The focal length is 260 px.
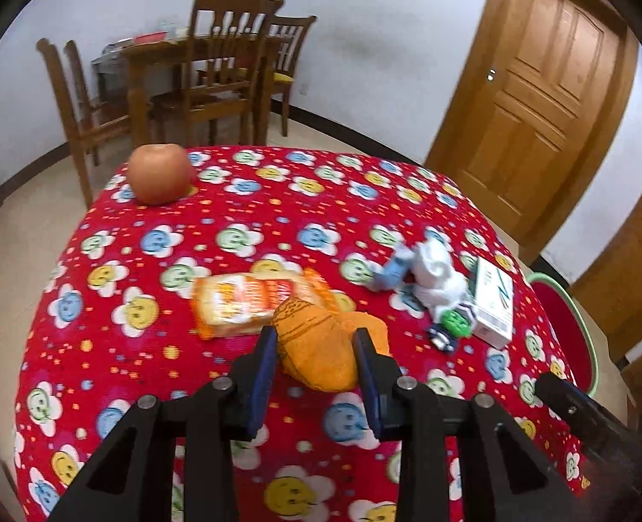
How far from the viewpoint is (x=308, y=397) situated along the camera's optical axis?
5.75 inches

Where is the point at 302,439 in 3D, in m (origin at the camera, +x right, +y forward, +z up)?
(-0.011, 0.126, -0.103)

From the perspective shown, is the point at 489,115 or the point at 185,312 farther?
the point at 489,115

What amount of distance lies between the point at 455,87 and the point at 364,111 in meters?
0.682

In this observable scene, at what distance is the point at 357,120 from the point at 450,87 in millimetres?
735

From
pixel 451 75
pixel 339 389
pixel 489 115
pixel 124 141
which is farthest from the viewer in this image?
pixel 124 141

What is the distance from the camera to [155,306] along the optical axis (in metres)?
0.160

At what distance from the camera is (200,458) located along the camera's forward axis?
44 mm

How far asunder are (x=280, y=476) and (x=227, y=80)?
125.6cm

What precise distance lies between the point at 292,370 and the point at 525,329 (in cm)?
26.0

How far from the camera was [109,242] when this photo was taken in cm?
18.7

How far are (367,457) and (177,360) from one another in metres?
0.133

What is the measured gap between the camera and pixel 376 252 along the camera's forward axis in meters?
0.243

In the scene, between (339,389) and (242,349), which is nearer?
(339,389)

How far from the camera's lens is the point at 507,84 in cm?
104.3

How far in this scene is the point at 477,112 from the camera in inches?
50.97

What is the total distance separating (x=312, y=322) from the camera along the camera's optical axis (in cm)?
11.6

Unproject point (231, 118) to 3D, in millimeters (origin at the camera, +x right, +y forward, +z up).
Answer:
(-714, 1793, 1149)

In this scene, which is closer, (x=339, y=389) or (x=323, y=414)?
(x=339, y=389)

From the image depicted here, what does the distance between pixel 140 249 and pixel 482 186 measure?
1.924 metres

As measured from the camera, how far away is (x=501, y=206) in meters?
1.488

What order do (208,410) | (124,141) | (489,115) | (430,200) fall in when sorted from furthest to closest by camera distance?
1. (124,141)
2. (489,115)
3. (430,200)
4. (208,410)

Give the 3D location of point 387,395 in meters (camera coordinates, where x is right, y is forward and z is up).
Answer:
(0.021, 0.073, -0.042)
